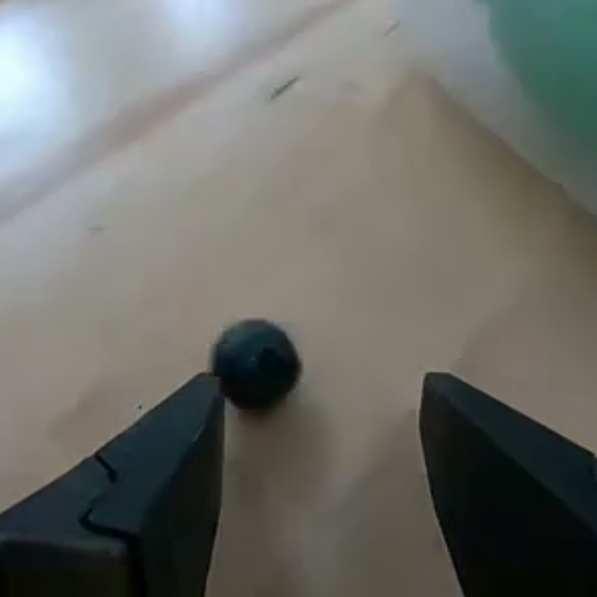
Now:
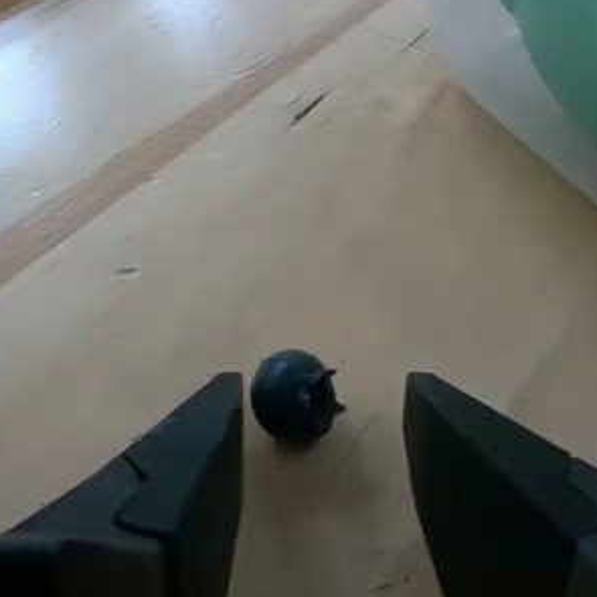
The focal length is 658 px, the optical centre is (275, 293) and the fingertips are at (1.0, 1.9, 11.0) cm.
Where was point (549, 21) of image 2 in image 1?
[516, 7]
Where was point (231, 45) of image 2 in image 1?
[213, 28]
